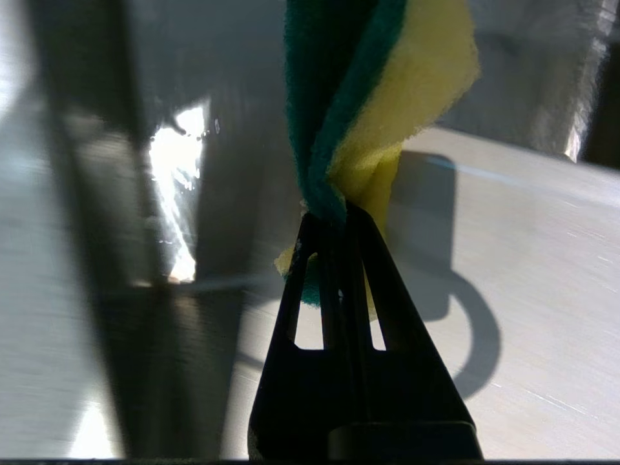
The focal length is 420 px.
what depth is the spot at (154, 444) at
In cm, please. Tell me briefly. Answer: Roughly 22.0 centimetres.
what depth is the spot at (147, 445) at
In cm, please. Tell me briefly. Answer: Roughly 21.9 centimetres.
what depth is the spot at (97, 442) at
In cm, please. Tell me briefly. Answer: Roughly 20.7 centimetres.
what depth is the spot at (322, 216) at
In cm, please. Tell me briefly. Answer: Roughly 12.1 centimetres.
